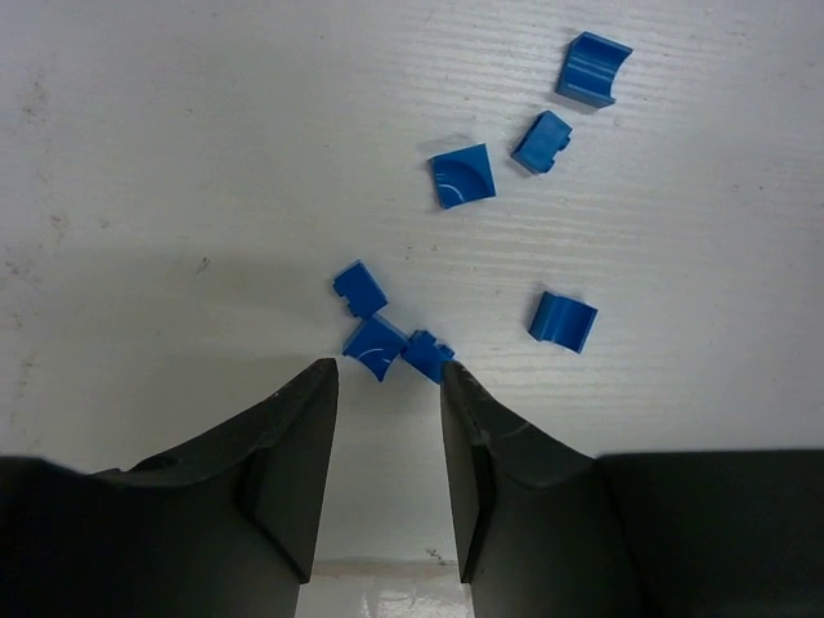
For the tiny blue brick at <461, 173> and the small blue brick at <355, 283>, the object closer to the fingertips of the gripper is the small blue brick.
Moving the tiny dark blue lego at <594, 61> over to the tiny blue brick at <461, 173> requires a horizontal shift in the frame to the left.
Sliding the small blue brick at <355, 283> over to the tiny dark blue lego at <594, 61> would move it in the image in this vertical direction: up.
